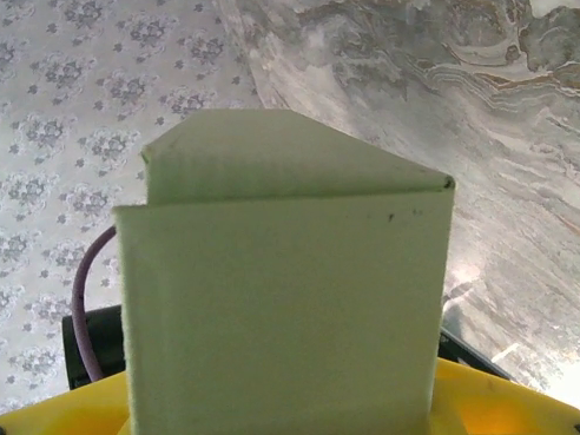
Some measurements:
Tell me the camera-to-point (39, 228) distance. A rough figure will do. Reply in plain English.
0.66 m, roughly.
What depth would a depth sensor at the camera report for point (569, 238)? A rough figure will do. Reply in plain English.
Depth: 0.23 m.
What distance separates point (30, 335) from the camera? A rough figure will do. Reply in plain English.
Depth: 0.68 m.
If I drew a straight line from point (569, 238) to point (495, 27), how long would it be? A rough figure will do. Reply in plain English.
0.11 m or so.
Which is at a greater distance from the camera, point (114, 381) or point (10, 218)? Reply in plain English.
Point (10, 218) is further away.
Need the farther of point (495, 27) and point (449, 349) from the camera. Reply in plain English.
Point (449, 349) is farther.
